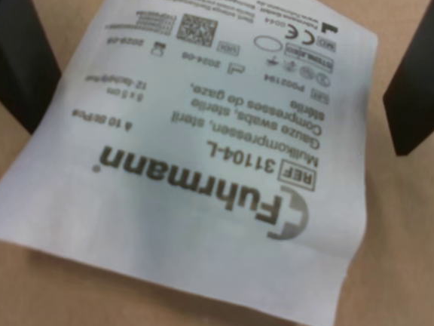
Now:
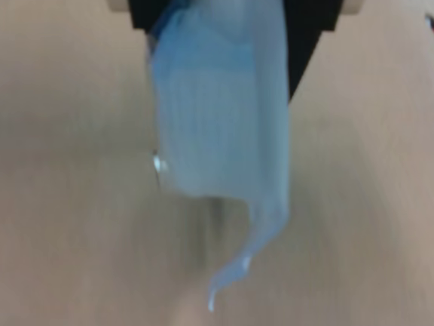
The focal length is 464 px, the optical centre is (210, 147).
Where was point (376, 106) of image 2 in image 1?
out of view
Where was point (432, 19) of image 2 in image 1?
out of view
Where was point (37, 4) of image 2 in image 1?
out of view
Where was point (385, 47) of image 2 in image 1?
out of view
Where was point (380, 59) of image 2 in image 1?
out of view
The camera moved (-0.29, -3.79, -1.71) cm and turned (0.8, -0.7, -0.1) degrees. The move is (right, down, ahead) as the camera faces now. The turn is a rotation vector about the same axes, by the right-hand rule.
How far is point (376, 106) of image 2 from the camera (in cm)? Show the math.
In image 1: out of view, so can't triangulate
Depth ≈ 18.9 cm
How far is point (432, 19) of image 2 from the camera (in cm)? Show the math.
In image 1: out of view, so can't triangulate
Depth ≈ 22.7 cm
